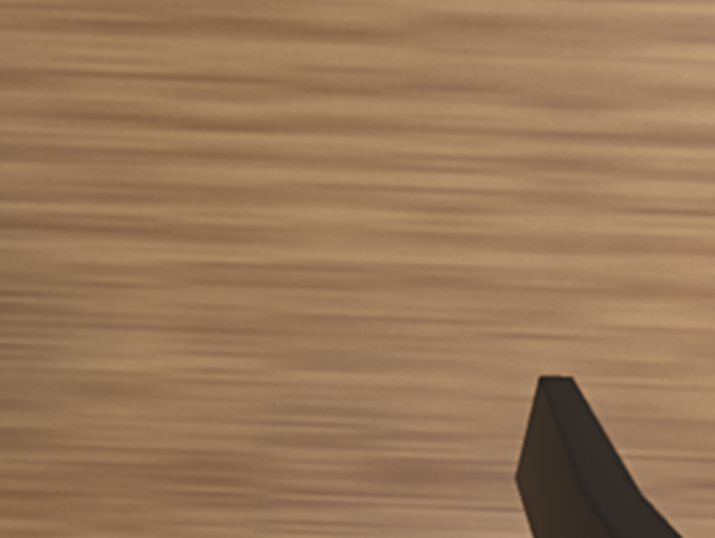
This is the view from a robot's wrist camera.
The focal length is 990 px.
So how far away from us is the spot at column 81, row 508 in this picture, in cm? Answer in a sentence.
Along the camera's viewing axis, the spot at column 81, row 508 is 18.9 cm out.
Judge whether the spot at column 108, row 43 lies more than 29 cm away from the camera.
No.
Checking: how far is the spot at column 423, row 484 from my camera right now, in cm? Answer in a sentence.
The distance from the camera to the spot at column 423, row 484 is 19.5 cm.
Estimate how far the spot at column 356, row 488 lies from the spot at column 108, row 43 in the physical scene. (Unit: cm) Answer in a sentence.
The spot at column 108, row 43 and the spot at column 356, row 488 are 9.6 cm apart.
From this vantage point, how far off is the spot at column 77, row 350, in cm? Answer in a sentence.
The scene depth at the spot at column 77, row 350 is 17.8 cm.
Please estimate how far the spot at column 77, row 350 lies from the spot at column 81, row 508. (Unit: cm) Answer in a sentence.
The distance separating the spot at column 77, row 350 and the spot at column 81, row 508 is roughly 3.4 cm.
